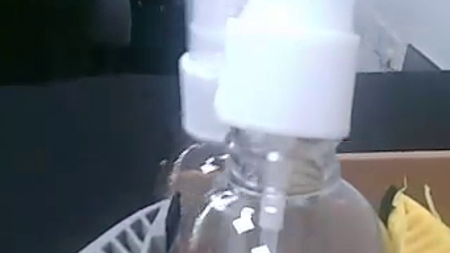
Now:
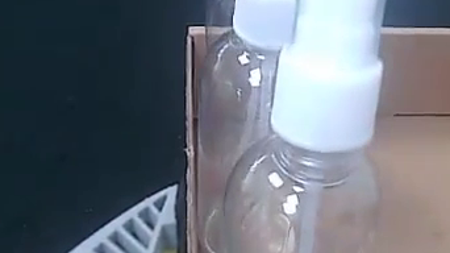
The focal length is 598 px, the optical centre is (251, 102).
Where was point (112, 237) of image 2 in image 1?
on the gripper
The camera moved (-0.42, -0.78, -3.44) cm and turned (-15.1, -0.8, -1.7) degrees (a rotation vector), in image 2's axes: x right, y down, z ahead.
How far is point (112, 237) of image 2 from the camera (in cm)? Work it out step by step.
Match in image 1: it moves with the camera, so can't triangulate
Depth ~ 10.8 cm
